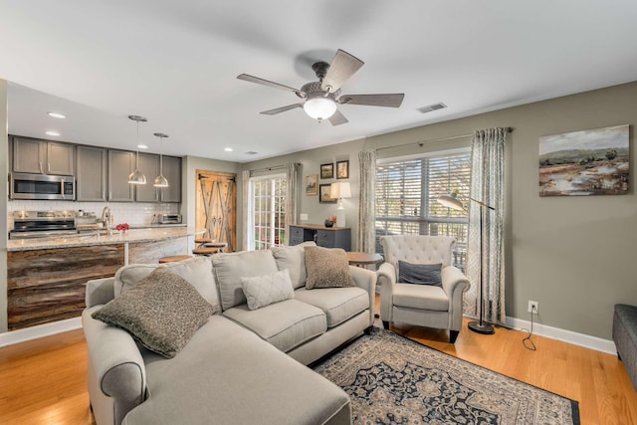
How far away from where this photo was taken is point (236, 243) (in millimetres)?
6980

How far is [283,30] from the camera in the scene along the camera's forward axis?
1.82 m

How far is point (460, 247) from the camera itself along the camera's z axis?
357 centimetres

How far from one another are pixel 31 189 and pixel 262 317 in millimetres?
5075

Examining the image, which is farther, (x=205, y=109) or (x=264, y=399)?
(x=205, y=109)

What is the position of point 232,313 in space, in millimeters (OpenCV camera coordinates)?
(-677, 790, 2174)

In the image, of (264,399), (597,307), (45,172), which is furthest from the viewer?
(45,172)

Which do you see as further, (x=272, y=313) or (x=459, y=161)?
(x=459, y=161)

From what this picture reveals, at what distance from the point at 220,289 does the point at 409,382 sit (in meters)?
1.63

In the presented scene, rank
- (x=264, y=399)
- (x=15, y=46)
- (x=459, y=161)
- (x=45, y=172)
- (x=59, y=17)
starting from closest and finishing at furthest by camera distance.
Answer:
(x=264, y=399), (x=59, y=17), (x=15, y=46), (x=459, y=161), (x=45, y=172)

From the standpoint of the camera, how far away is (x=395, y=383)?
80.8 inches

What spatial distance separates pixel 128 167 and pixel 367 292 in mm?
5484

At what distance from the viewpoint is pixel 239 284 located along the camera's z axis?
2320 millimetres

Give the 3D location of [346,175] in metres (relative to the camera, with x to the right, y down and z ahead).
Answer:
(0.48, -0.62, 4.66)

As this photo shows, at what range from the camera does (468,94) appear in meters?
2.79

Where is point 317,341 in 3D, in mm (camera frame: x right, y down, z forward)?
(-12, 1017, 2174)

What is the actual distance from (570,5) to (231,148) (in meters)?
4.98

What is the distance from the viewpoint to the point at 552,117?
111 inches

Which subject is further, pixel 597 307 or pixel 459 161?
pixel 459 161

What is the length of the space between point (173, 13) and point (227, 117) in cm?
197

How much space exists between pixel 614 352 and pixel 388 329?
2.00 metres

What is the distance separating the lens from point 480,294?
3.17 meters

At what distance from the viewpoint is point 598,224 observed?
8.55ft
